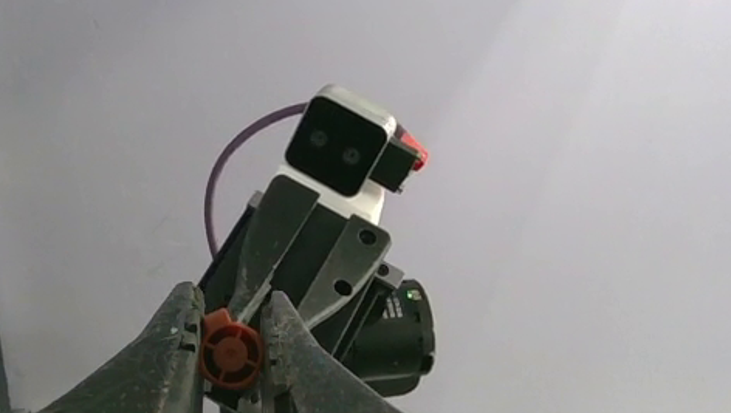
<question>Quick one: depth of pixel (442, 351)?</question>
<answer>81.3 centimetres</answer>
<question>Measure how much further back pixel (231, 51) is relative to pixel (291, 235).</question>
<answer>50.2 centimetres</answer>
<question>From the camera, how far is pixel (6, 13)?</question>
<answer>72.1 centimetres</answer>
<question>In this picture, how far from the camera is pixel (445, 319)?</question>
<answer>81.4 centimetres</answer>
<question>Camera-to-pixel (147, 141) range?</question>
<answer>76.0 centimetres</answer>
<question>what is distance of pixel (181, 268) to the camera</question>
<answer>76.8 centimetres</answer>
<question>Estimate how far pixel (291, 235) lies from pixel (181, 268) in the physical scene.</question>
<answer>52.3 centimetres</answer>
